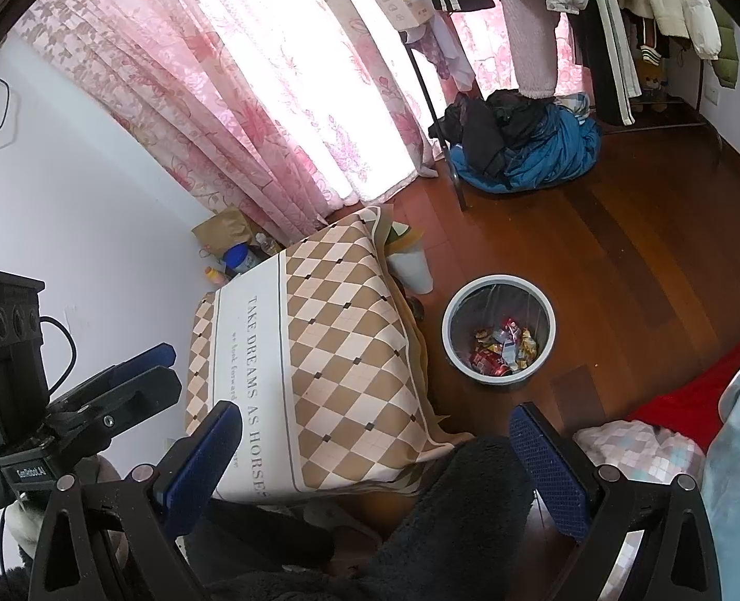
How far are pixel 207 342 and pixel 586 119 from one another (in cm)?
143.8

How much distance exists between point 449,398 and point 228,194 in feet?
3.613

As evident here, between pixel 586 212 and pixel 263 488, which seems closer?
pixel 263 488

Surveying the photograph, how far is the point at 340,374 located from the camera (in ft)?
1.815

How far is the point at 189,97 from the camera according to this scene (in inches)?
30.83

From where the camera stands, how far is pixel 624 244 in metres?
0.806

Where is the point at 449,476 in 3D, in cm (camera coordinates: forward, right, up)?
(37.2, 10.6, -23.3)

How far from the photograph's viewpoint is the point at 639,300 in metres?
0.712

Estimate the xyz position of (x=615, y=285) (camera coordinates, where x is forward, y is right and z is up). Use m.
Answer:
(0.772, 0.747, 0.053)

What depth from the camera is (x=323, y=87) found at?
0.927m

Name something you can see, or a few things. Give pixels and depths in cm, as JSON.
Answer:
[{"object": "wrappers", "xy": [505, 352], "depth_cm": 77.0}]

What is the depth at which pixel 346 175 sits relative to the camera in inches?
48.33

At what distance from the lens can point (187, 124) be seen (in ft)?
2.720

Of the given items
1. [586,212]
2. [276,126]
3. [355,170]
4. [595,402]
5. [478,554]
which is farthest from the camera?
[355,170]

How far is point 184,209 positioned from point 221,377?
1.034 m

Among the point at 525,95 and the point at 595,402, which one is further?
the point at 525,95

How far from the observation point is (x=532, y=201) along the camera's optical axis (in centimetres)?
104.8

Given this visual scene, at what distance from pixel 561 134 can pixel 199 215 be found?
1578 mm
